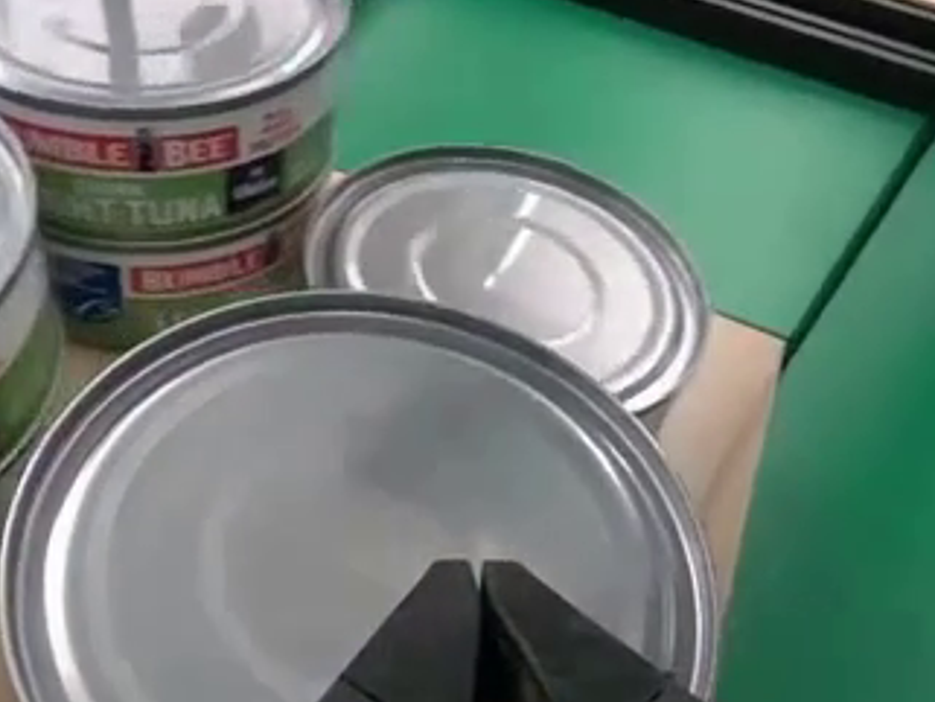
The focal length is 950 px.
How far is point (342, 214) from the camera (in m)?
0.201
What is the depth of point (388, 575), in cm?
11.6
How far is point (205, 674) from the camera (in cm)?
10.6
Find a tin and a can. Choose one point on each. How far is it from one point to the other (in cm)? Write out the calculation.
Tin: pixel (336, 438), depth ≈ 12.3 cm
Can: pixel (147, 59), depth ≈ 17.6 cm
Gap across the image ≈ 8.1 cm
Depth gap = 17.6 − 12.3 = 5.3 cm
Distance = √(gap across the image² + depth gap²) = √(8.1² + 5.3²) = 9.7 cm
